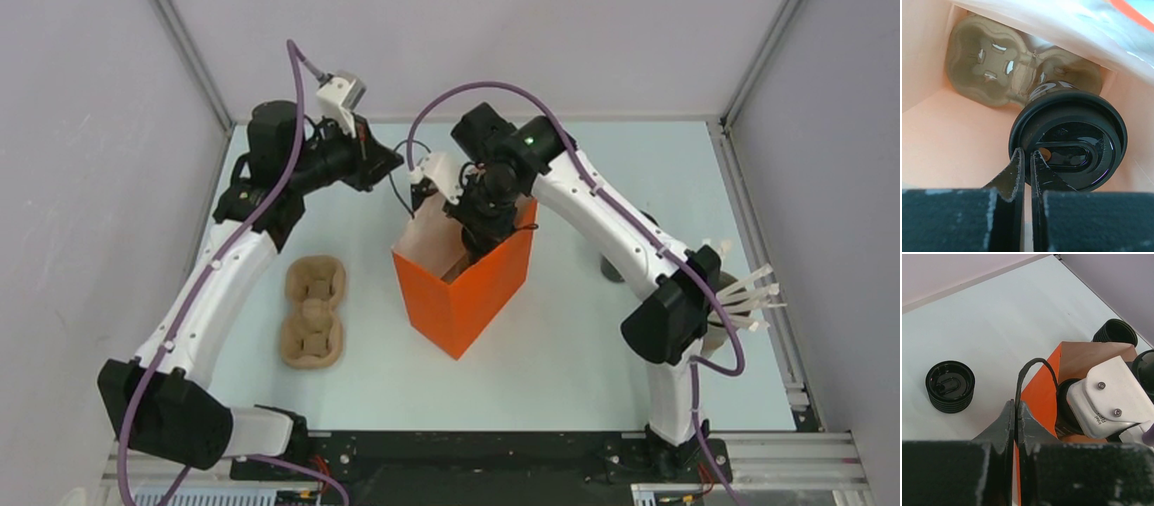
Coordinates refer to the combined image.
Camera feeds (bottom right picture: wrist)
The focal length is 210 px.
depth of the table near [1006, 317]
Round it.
59 cm
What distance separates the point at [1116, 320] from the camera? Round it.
50 cm
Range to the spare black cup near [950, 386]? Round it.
39 cm
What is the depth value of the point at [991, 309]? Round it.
58 cm
